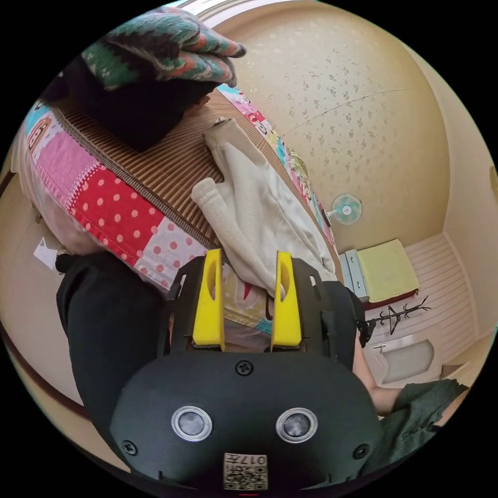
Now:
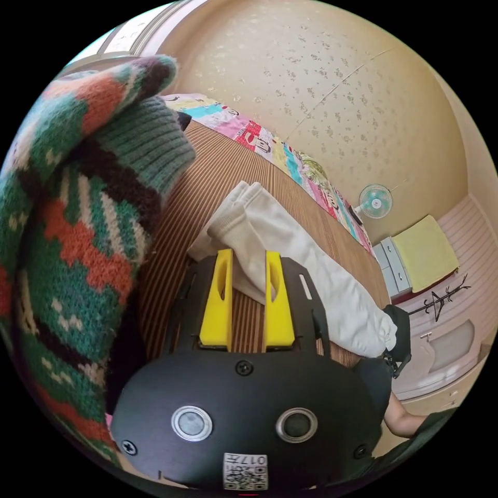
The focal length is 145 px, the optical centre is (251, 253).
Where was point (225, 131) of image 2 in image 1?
[237, 107]
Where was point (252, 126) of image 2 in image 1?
[258, 114]
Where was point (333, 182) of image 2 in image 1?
[313, 184]
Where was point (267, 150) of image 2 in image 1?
[264, 132]
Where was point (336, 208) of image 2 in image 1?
[309, 199]
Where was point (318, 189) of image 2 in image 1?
[297, 179]
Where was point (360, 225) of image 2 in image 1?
[329, 226]
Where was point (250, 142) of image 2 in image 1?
[252, 122]
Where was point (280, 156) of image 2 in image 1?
[273, 142]
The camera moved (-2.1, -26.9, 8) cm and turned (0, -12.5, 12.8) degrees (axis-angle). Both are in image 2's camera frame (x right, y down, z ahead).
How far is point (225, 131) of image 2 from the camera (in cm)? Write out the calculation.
Same point in image 1: (237, 107)
Lens distortion: too large to triangulate
Depth by eye ~ 54.4 cm
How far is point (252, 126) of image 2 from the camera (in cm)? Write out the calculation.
Same point in image 1: (258, 114)
Lens distortion: too large to triangulate
Depth by eye ~ 86.0 cm
